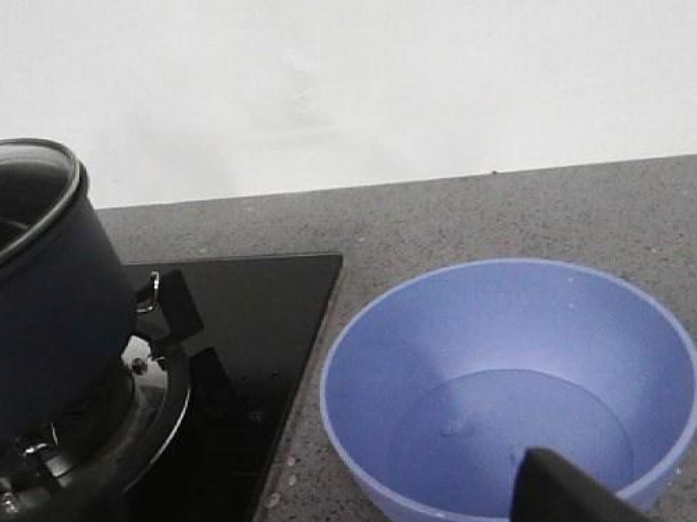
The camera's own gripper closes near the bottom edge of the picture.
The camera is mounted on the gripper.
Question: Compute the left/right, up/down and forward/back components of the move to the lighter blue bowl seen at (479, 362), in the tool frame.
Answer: right: 83mm, then down: 73mm, then forward: 220mm

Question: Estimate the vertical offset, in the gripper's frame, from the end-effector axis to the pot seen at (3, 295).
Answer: down: 21mm

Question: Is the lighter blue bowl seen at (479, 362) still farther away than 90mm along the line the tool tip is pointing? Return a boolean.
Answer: true

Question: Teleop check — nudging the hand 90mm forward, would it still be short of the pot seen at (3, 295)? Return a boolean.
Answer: true

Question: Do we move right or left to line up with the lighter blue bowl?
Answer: right

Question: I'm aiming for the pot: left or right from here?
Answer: left

